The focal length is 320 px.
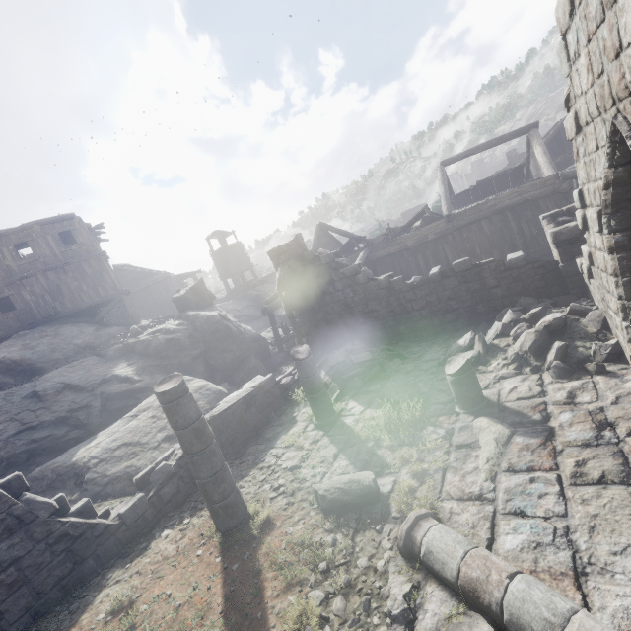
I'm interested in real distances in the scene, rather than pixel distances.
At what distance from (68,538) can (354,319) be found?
34.5 ft

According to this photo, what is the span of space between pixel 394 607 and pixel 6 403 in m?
16.2

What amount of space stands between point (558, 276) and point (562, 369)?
14.7 feet

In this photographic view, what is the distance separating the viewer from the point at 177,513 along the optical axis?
7195mm

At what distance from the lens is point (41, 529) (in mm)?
5578

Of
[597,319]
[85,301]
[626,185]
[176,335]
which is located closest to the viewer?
[626,185]

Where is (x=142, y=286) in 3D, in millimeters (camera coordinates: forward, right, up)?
(36344, -19932, 3350)

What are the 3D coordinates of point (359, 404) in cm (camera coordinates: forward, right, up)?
(914, 127, -259)

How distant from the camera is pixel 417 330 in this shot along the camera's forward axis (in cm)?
1227

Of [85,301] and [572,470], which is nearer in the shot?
[572,470]

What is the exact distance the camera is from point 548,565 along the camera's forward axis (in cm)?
356

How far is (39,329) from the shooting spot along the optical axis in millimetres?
18797

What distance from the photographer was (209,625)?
14.2 ft

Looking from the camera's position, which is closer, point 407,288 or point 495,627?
point 495,627

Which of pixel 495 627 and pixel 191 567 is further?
pixel 191 567

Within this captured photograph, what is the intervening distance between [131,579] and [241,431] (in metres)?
4.24

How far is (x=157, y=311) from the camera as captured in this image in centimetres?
3678

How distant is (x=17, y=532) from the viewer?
17.5 ft

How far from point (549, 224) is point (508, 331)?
12.7ft

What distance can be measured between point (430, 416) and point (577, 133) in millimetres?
5877

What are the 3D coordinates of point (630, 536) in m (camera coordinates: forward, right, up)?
(3.48, 3.48, -2.44)

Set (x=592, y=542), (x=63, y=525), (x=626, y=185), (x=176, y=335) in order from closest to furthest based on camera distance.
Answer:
(x=592, y=542) → (x=626, y=185) → (x=63, y=525) → (x=176, y=335)

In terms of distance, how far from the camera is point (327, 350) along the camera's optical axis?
46.1 feet
